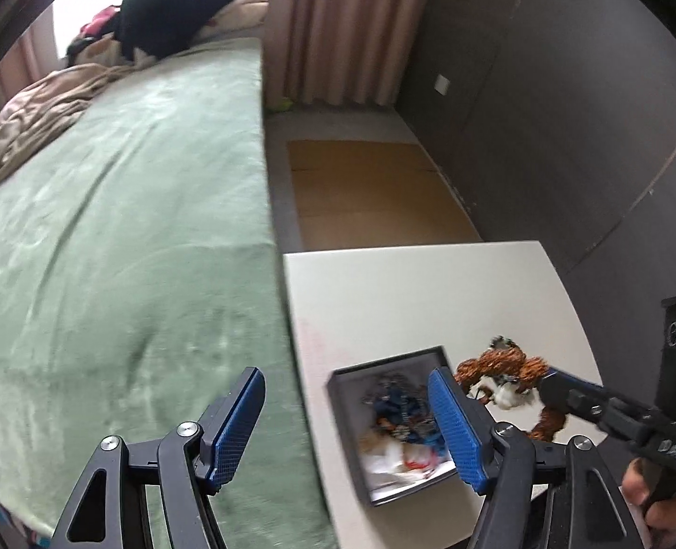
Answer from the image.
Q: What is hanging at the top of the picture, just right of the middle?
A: A pinkish-brown curtain
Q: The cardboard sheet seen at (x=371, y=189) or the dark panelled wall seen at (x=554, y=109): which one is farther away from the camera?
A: the cardboard sheet
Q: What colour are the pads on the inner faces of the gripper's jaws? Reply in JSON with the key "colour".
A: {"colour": "blue"}
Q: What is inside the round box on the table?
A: The box is rectangular, not round, and it holds a jumble of small items, some of them blue and white.
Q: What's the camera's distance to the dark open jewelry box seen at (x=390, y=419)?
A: 241 millimetres
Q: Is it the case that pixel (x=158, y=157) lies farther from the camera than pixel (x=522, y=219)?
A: nope
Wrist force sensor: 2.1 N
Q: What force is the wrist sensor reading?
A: 2.1 N
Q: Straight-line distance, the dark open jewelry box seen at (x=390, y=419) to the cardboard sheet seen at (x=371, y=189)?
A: 1006 millimetres
